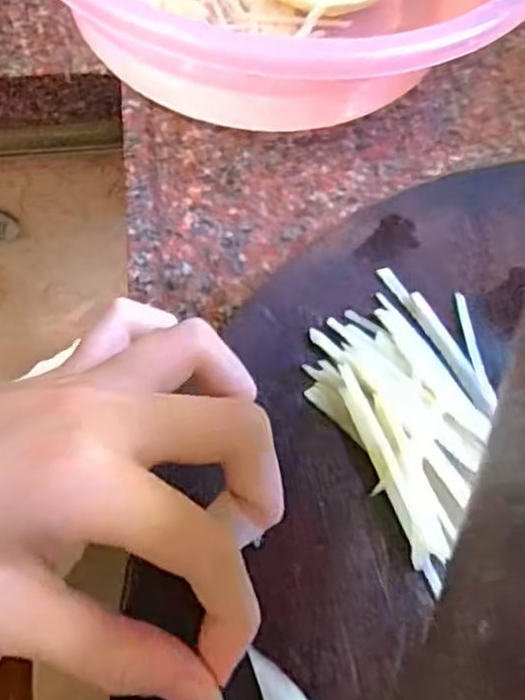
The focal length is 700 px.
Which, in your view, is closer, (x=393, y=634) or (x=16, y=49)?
(x=393, y=634)

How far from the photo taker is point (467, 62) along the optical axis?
0.352 metres

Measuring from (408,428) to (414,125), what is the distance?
0.178m

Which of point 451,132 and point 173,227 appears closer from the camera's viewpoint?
point 173,227

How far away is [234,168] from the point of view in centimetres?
31.0

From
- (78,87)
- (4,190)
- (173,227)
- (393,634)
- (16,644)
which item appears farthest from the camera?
(4,190)

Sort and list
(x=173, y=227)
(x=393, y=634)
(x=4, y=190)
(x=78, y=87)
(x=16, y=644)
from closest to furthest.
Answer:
(x=16, y=644)
(x=393, y=634)
(x=173, y=227)
(x=78, y=87)
(x=4, y=190)

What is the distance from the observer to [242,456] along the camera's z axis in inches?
7.24

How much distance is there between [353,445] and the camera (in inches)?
8.72

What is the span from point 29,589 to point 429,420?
11.9 centimetres

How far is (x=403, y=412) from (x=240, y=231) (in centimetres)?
11.7

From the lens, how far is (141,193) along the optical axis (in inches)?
11.48

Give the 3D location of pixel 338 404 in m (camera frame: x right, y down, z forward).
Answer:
(0.022, 0.014, 0.223)

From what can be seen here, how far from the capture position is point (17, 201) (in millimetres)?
443

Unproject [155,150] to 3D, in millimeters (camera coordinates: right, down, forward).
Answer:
(-49, -92, 306)

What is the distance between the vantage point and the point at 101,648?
0.178 meters

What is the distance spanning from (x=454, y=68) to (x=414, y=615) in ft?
0.862

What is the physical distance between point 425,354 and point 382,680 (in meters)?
0.090

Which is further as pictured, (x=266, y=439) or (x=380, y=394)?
(x=380, y=394)

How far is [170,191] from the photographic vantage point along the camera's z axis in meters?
0.301

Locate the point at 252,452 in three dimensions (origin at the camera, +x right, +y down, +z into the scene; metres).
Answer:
(-0.004, 0.024, 0.185)

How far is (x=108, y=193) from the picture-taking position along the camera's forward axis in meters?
0.454
